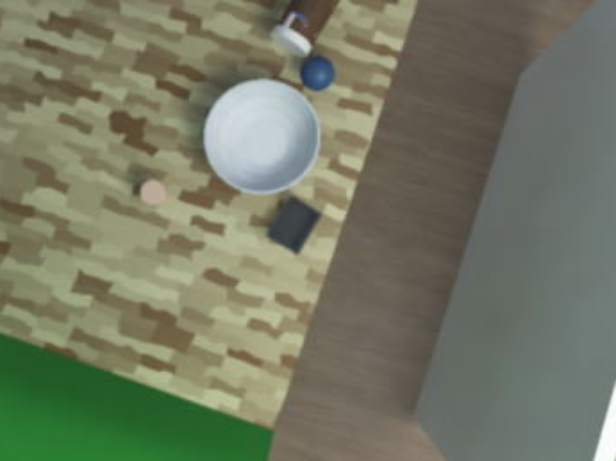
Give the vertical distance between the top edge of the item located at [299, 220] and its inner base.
0.5 inches.
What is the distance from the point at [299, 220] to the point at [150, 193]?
9.4 inches.
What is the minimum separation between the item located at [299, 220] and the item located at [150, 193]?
6.7 inches.
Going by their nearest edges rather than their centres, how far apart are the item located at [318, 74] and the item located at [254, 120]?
1.1 inches.
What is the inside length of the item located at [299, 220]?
2.6 inches.
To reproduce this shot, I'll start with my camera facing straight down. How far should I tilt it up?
4 degrees.
